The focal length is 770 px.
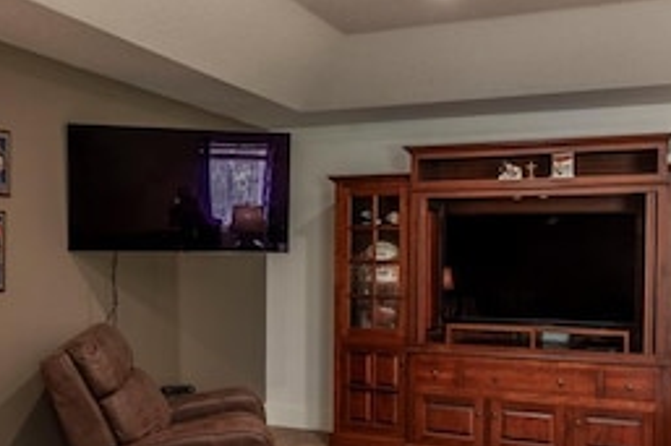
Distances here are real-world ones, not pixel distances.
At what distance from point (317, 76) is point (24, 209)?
2072 mm

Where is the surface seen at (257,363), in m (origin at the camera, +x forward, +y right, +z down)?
(5.83, -0.59, 1.09)

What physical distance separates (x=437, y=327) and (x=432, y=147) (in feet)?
3.88

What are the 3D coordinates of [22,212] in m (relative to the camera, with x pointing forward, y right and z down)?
(3.80, -1.52, -0.04)

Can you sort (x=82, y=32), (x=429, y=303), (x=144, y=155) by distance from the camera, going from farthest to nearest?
(x=429, y=303), (x=144, y=155), (x=82, y=32)

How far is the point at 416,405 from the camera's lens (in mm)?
4898

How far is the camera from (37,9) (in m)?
3.21

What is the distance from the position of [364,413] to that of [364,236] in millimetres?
1215

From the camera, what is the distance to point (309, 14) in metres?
4.44

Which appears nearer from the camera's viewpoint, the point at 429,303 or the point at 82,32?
the point at 82,32

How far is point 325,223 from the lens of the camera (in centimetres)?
587

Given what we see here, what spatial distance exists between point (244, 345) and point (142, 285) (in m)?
1.28

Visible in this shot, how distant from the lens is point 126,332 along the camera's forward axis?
4.45m

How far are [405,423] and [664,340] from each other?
1.67 metres

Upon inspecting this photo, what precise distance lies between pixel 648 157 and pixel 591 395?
147cm

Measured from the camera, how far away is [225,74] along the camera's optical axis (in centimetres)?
439

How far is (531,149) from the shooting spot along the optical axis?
4.74 metres

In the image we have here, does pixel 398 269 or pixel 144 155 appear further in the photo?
pixel 398 269

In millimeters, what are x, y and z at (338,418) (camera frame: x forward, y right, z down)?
(5232, 25, 1366)

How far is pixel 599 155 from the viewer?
4759mm

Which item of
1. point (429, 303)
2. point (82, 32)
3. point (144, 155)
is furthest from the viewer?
point (429, 303)

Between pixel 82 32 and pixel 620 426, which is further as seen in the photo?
pixel 620 426

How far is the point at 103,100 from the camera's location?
434cm
